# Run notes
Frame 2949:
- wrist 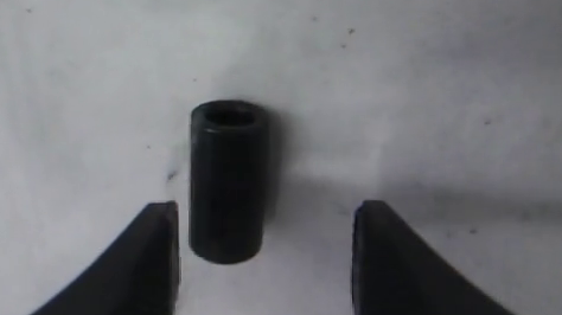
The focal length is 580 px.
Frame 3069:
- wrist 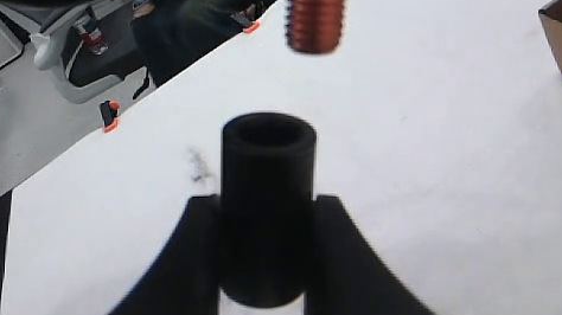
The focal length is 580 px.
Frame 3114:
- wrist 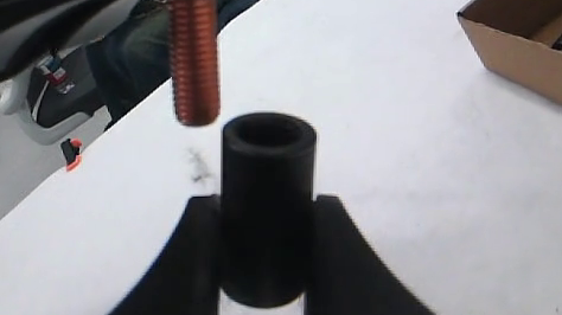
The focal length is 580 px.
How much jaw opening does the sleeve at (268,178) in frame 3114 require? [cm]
1.7
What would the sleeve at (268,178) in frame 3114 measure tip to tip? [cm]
3.6
